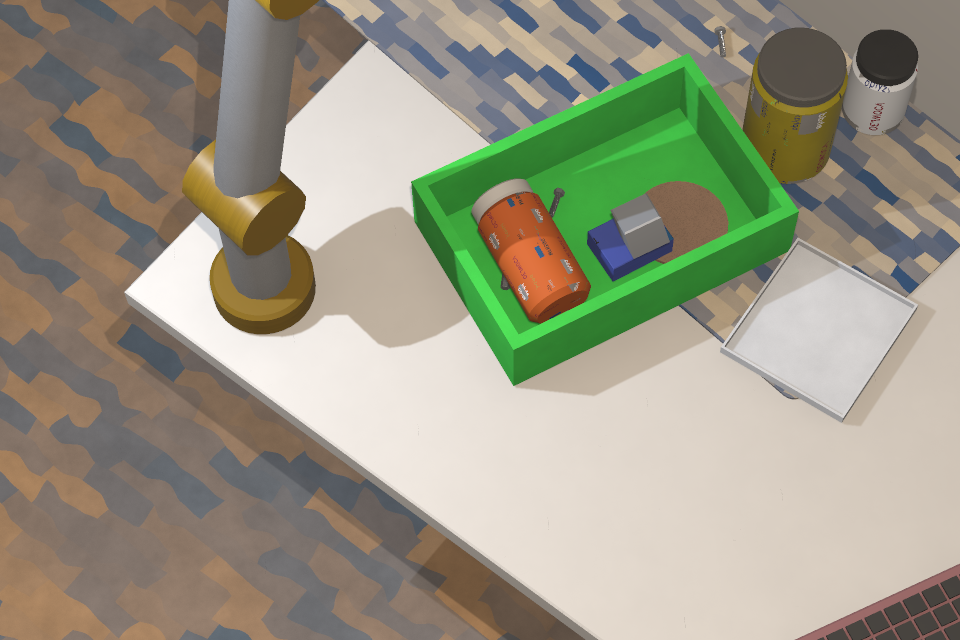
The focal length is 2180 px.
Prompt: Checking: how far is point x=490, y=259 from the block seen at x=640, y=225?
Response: 0.5 feet

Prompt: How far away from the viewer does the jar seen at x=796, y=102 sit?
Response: 6.5 feet

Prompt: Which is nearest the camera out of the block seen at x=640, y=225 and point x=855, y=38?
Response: the block seen at x=640, y=225

